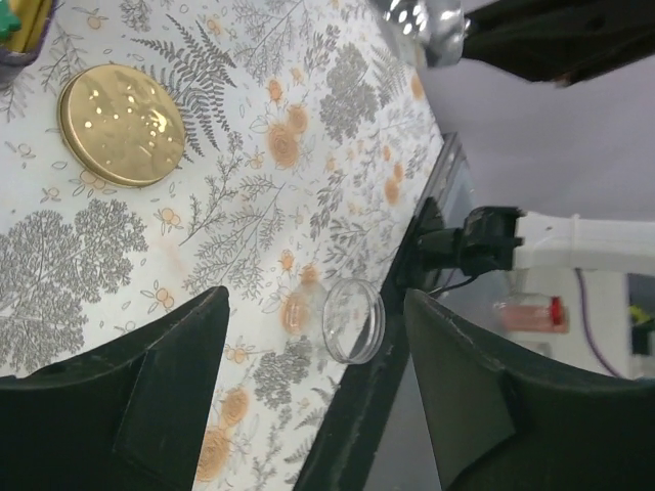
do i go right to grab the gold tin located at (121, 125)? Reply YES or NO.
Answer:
NO.
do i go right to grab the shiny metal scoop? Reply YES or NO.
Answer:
YES.
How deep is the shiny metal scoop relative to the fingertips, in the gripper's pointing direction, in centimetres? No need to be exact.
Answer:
14 cm or so.
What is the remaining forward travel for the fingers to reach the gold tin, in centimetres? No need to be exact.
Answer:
Roughly 16 cm.
